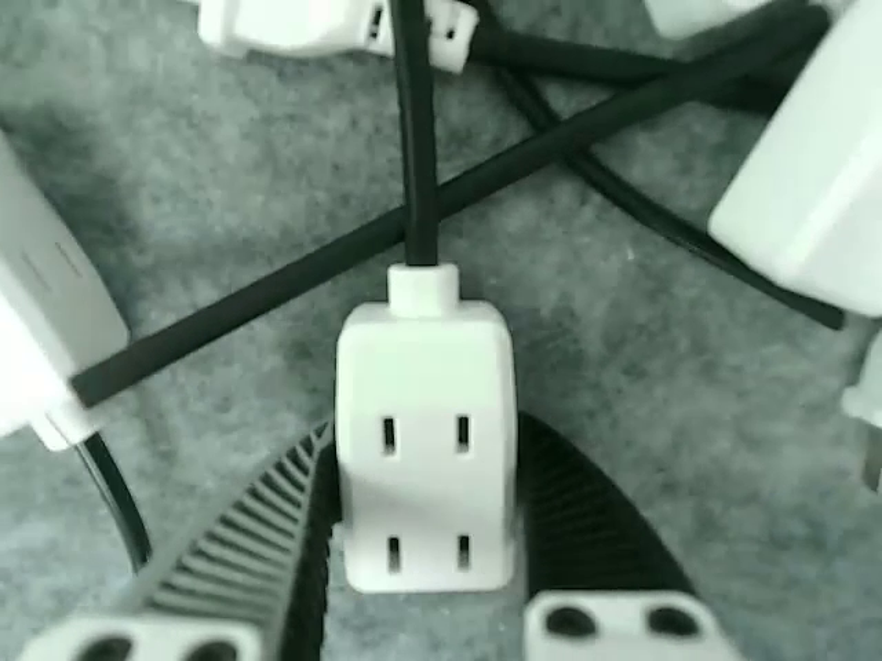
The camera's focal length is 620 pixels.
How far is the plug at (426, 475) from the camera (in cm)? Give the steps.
Actual size ≈ 5.4 cm
Edges: (426, 269), (426, 591)
Size in pixels = 591 − 269 = 322 px
Distance from the camera = focal length × actual size / size in pixels = 620 × 5.4 / 322 = 10.4 cm
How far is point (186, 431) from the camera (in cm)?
11.9
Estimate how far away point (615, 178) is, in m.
0.107
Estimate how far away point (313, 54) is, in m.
0.094
